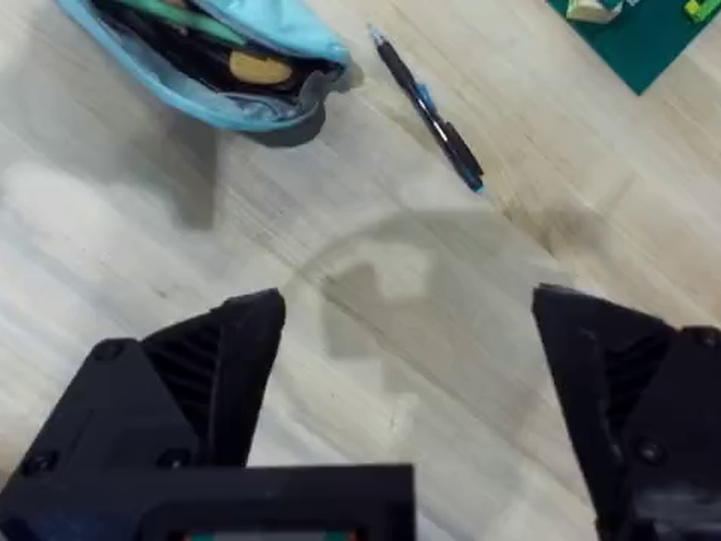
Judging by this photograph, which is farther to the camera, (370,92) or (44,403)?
(44,403)

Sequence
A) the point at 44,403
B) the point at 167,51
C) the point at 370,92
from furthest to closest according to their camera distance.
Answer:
the point at 44,403, the point at 370,92, the point at 167,51

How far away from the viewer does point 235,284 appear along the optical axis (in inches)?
16.79

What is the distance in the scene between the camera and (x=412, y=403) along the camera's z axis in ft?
1.418

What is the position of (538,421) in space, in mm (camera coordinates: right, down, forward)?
(142, 121, 431)

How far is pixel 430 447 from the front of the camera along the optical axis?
43.6 centimetres

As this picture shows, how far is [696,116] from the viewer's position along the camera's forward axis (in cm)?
40.2

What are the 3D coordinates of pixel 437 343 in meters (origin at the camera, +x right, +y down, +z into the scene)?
(0.061, 0.057, 0.427)

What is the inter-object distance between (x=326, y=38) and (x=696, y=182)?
0.982 ft

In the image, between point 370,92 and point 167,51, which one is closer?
point 167,51

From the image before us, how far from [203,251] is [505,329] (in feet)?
0.783

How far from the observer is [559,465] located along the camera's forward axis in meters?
0.434

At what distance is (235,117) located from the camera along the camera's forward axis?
33.3 centimetres

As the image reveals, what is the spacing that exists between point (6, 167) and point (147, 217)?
0.106 m

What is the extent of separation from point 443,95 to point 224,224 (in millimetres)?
191

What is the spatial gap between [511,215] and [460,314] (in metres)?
0.086

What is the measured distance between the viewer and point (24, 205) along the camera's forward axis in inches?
16.72

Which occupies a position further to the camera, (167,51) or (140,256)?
(140,256)

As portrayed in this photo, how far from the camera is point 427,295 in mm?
423

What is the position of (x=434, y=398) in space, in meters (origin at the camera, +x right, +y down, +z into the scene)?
(0.059, 0.101, 0.431)

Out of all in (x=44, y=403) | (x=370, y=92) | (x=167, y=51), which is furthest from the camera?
(x=44, y=403)

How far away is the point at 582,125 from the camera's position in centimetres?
40.6

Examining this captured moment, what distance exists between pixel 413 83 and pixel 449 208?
0.314 feet
